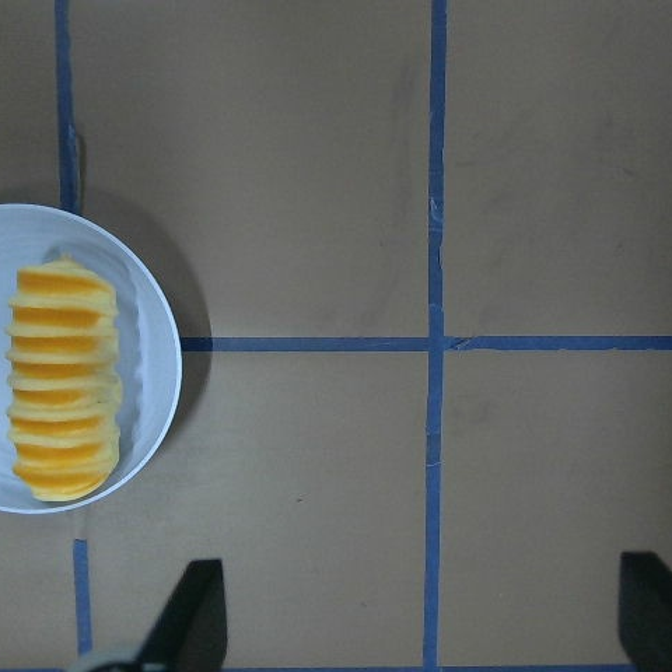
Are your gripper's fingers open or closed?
They are open, with a wide gap between them.
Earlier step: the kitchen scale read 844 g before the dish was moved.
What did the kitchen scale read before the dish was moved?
844 g
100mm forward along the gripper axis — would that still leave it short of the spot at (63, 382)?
yes
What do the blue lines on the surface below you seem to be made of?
Blue adhesive tape
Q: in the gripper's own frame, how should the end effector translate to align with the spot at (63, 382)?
left: 200mm; up: 3mm
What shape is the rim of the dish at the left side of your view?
Its rim is round, though part of it is cut off by the edge of the photo.
